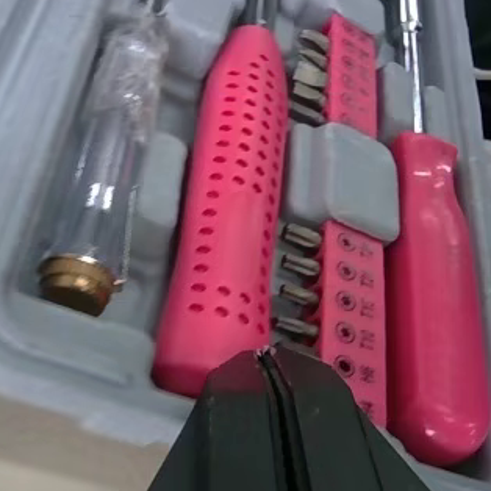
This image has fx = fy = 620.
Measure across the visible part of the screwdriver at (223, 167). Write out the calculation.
Real size: about 1.8 cm
Endpoints: (193, 162), (281, 178)
Apparent size = sqrt((281 - 193)^2 + (178 - 162)^2) = 89 px
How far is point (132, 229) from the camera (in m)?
0.110
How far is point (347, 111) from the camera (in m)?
0.142
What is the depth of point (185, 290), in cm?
10.6
